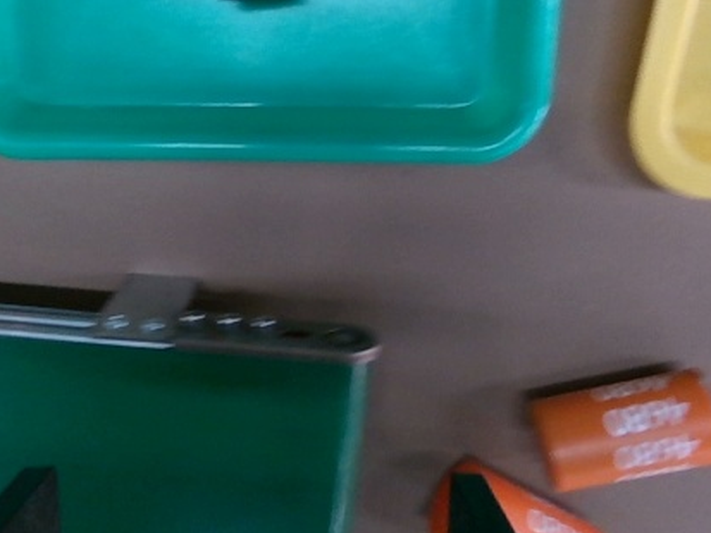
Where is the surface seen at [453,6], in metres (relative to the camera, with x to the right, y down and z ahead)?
(0.042, -0.112, 0.285)

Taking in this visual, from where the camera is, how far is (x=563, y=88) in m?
0.299

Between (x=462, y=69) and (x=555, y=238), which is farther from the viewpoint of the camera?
(x=555, y=238)

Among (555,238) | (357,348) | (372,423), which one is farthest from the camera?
(372,423)

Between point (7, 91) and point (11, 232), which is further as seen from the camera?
point (11, 232)

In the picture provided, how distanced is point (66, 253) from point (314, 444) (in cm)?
15.3

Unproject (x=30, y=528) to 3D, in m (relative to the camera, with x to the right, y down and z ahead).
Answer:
(-0.066, 0.053, 0.131)

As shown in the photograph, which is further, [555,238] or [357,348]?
[555,238]

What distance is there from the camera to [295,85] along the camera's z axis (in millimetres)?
293

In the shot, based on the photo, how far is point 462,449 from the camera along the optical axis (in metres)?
0.363

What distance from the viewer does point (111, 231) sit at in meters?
0.314

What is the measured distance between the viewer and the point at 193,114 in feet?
0.954

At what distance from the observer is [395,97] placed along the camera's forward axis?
29.7 centimetres

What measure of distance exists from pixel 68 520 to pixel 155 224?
0.454 feet

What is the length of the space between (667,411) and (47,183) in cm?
31.1

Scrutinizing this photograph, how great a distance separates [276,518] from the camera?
0.956ft

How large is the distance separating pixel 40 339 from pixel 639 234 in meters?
0.271

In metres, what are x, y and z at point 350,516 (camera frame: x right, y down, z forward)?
(-0.003, 0.112, 0.301)

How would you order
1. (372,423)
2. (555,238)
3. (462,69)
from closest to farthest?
(462,69)
(555,238)
(372,423)

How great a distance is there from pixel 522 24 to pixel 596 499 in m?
0.256

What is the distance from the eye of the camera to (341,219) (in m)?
0.316

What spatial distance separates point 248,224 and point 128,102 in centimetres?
7.8

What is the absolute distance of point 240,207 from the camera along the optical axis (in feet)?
1.024
